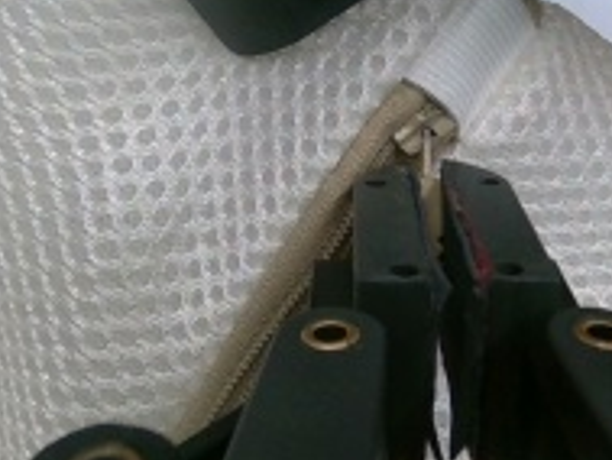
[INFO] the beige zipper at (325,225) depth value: 5.0 in.
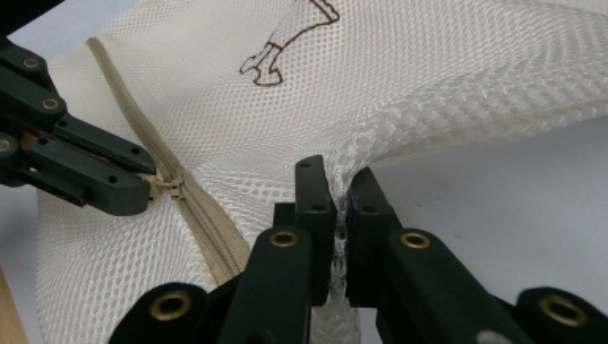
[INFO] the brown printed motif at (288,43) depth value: 8.9 in.
